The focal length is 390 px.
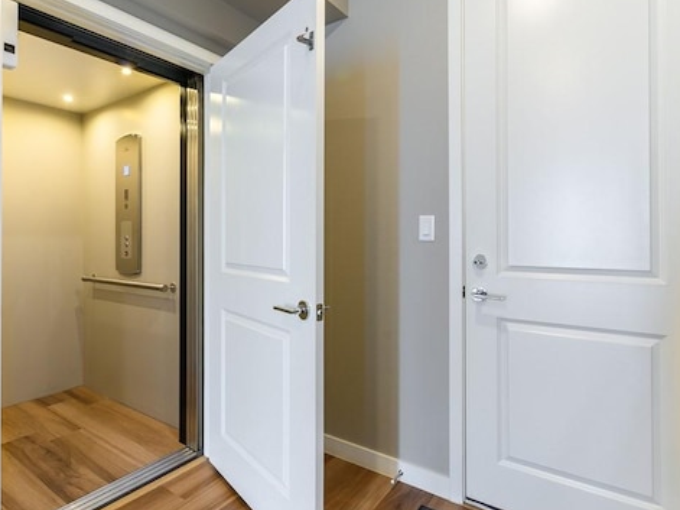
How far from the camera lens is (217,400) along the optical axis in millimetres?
1901

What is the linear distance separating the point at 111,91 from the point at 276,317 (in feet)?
7.31

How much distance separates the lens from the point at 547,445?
5.22 feet

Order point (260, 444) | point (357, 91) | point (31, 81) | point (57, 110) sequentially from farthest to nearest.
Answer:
point (57, 110) > point (31, 81) > point (357, 91) > point (260, 444)

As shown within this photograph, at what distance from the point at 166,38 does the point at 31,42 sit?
972mm

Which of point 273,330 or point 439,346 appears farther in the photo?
point 439,346

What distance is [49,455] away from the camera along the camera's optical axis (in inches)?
80.2

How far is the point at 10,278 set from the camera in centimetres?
269

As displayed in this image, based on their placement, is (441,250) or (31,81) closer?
(441,250)

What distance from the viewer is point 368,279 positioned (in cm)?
201

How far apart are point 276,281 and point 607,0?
1.55m

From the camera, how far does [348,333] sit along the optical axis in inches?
82.0

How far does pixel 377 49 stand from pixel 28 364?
3.17m

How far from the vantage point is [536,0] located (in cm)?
155

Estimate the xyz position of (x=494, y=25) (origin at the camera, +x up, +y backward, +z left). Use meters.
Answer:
(0.94, -1.62, -0.62)

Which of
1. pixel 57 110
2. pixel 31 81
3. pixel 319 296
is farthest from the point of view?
pixel 57 110

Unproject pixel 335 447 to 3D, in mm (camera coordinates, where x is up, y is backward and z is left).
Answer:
(-1019, -2132, 31)

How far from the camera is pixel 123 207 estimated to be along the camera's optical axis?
274cm

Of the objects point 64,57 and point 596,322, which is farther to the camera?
point 64,57

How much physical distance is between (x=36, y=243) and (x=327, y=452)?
2572 millimetres

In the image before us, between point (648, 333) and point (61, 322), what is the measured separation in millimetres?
3585

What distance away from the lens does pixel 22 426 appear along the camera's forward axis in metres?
2.35

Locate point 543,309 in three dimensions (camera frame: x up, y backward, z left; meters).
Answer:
(-0.21, -1.57, -0.77)
